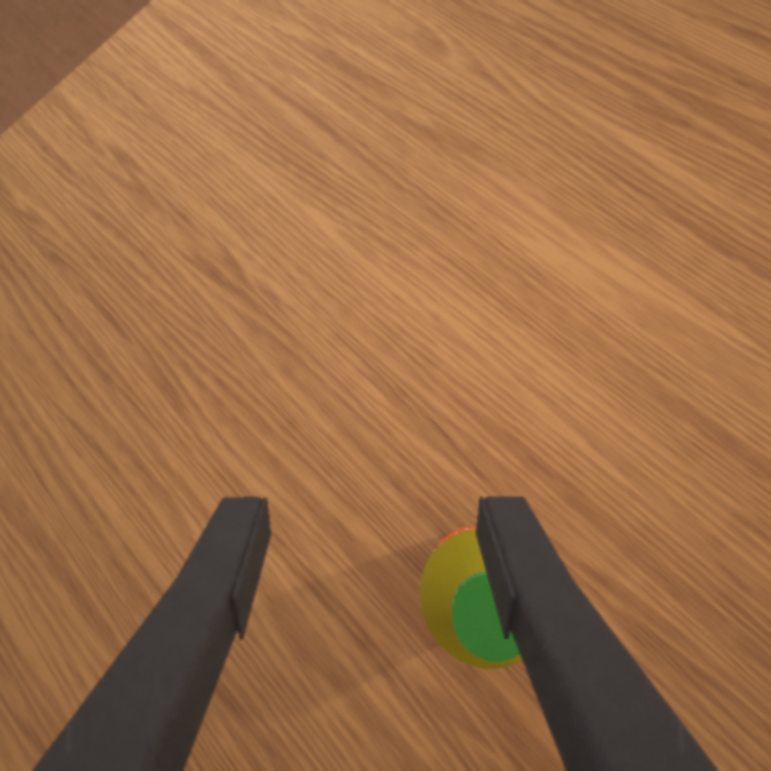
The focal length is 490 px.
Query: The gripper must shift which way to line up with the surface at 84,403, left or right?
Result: Left, no doubt.
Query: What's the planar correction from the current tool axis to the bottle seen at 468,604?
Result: I'd say 3.6 cm to the right and 8.0 cm down.
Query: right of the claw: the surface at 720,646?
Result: Yes
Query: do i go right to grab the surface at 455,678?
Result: Yes
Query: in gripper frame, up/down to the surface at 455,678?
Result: That's 24.4 cm down, gripper frame.
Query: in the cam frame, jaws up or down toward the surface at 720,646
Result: The answer is down.
